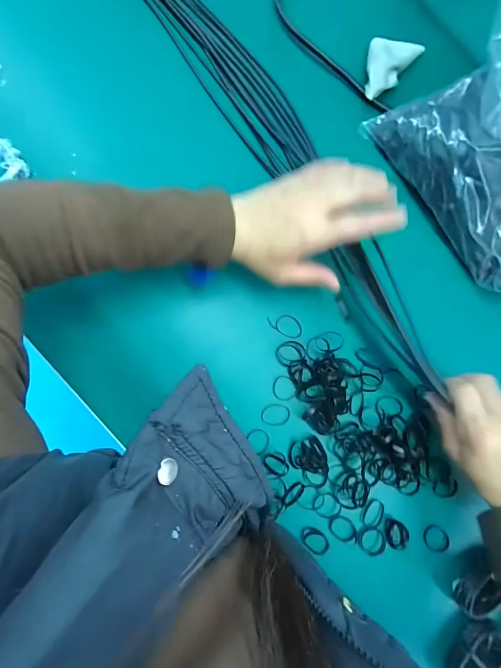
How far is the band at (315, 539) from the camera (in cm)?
35.2
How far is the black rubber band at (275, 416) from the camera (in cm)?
35.9
